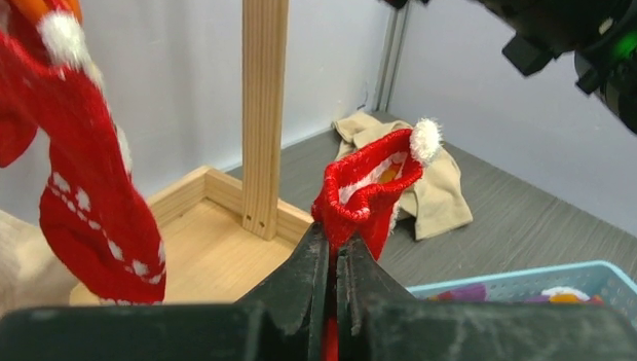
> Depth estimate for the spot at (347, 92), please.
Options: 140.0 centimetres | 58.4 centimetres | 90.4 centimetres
90.4 centimetres
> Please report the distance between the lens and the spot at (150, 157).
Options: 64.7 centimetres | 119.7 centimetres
64.7 centimetres
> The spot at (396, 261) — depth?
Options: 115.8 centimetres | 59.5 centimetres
59.5 centimetres
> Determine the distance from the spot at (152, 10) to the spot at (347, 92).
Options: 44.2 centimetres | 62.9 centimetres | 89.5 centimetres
44.2 centimetres
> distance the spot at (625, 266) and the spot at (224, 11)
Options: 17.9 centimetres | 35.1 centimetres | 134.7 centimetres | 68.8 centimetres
68.8 centimetres
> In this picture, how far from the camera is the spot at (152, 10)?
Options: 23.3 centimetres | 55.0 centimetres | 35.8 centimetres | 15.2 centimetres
55.0 centimetres
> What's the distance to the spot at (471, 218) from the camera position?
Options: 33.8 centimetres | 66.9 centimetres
66.9 centimetres
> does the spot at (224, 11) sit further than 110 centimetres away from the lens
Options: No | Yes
No
